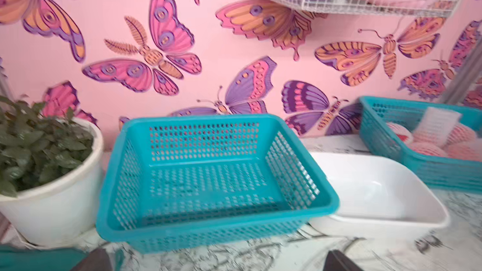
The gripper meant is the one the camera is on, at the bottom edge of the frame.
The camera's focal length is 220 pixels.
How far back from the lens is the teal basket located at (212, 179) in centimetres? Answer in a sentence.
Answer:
The teal basket located at (212, 179) lies at roughly 48.3 cm from the camera.
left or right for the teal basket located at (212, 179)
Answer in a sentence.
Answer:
To bring the tool in line with the teal basket located at (212, 179), nudge it left.
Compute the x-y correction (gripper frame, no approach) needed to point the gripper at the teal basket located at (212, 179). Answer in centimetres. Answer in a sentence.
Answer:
The alignment correction needed for the teal basket located at (212, 179) in the gripper's own frame is 1.3 cm left and 20.7 cm down.
